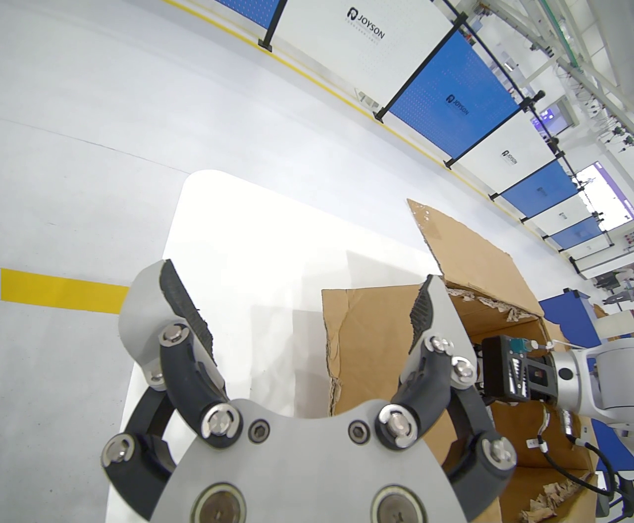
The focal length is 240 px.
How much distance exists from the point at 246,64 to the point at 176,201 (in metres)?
1.507

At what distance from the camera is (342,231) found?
44.6 centimetres

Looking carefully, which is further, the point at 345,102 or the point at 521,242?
the point at 521,242

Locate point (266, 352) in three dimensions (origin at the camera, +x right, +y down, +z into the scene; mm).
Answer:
(-48, 100, 273)

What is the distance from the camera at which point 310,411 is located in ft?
0.888

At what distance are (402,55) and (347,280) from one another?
2906 mm

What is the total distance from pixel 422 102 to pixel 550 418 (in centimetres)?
324.5

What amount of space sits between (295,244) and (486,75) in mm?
3436

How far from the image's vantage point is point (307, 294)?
0.341 meters

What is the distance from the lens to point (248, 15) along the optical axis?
186.8 centimetres

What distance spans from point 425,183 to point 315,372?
112.86 inches

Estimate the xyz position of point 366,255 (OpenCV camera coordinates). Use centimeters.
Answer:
(11.1, -2.1, 45.5)

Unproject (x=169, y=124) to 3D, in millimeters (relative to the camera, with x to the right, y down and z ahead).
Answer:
(-705, -722, 1162)

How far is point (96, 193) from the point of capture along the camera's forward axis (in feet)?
2.809

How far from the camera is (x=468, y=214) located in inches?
114.93

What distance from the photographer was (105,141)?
3.126 feet

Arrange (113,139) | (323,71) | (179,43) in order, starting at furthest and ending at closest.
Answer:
(323,71) > (179,43) > (113,139)

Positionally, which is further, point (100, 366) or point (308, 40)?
point (308, 40)

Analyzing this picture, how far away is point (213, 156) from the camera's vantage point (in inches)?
48.11

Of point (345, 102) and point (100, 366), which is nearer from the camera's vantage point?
point (100, 366)

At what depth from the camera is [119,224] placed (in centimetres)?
85.9

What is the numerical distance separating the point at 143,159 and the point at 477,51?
3.189 metres

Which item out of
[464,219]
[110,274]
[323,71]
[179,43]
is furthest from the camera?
[464,219]
